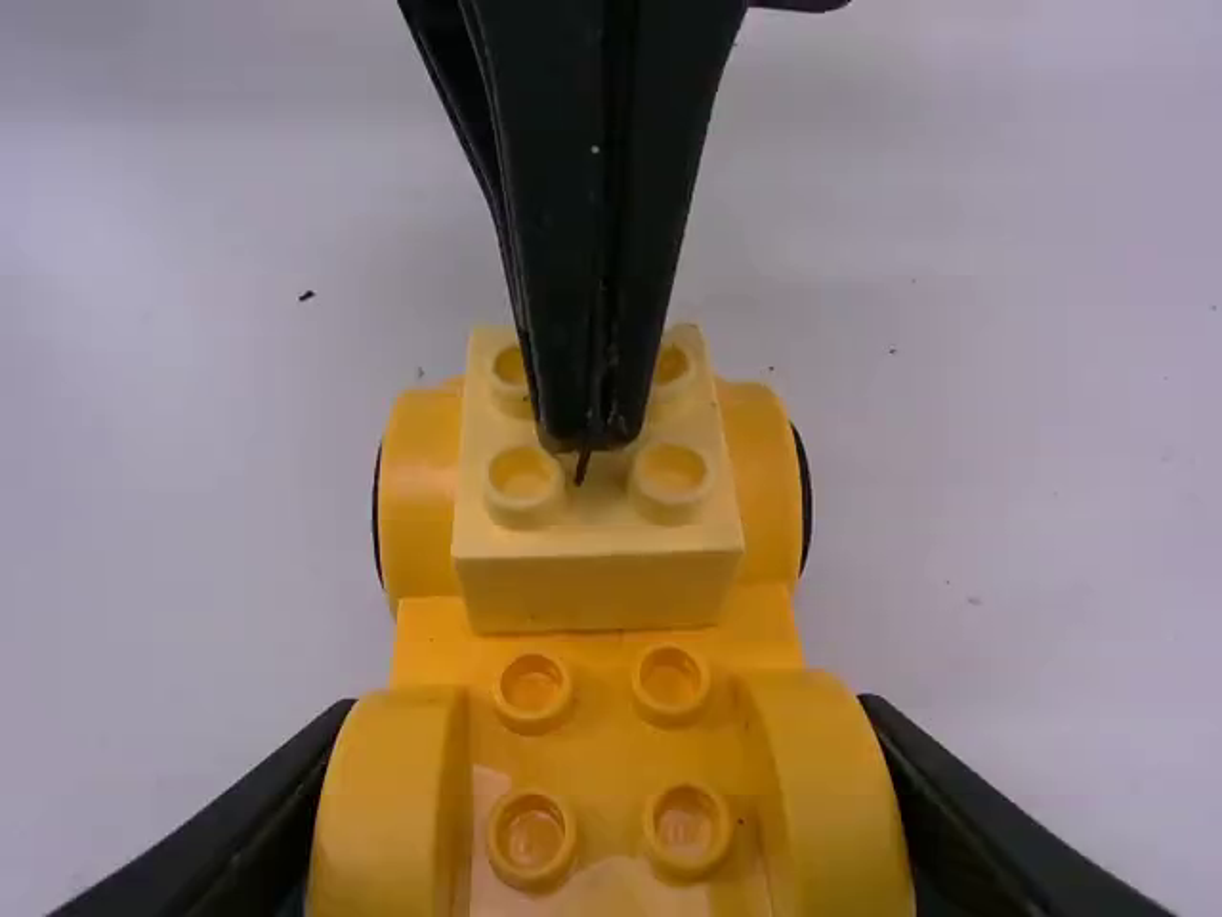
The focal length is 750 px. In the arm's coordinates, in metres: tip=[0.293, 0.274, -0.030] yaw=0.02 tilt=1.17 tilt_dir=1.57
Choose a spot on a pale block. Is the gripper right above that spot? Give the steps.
Pale block: at (596, 598)
Going straight down, the gripper lands at: (619, 742)
Error right in the picture: about -0.004 m
Error up in the picture: about 0.010 m
Picture right, in the arm's axes = (cos(yaw), sin(yaw)) = (cos(0.02), sin(0.02)) = (1.000, 0.020)
Picture up, in the arm's axes = (-sin(yaw), cos(yaw)) = (-0.020, 1.000)
Move = error right * picture right + error up * picture up = -0.004 * (1.000, 0.020) + 0.010 * (-0.020, 1.000) = (-0.004, 0.010) m
Target = tip + move = (0.293, 0.274) + (-0.004, 0.010) = (0.289, 0.284) m
Length of the move = sqrt((-0.004)^2 + 0.010^2) = 0.011 m
Lined up (within 0.02 m)? 0.011 < 0.02, so yes
